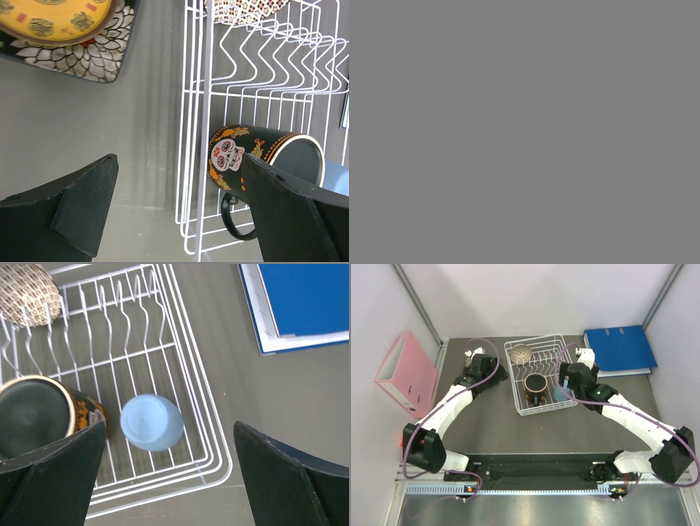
Give the horizontal offset in the image from the fingertips to the amber plate at (x=54, y=16). A rough figure will do.

Left: 14 cm.

I'm aiming for the mug at (x=256, y=150): left or right from here?

Right.

In the approach direction, what's the distance between the fingertips and the rack at (x=207, y=109)? A rough figure will do.

7 cm.

Tell me how far into the scene the mug at (x=256, y=150) sits, measured from the camera. A rough figure will do.

23 cm.

What is the lateral distance, with direction, from the gripper tips to the dark floral plate at (x=106, y=60)? A rough figure will do.

Left: 9 cm.

So is the rack at (x=207, y=109) left of the fingers, or right of them?

Right.

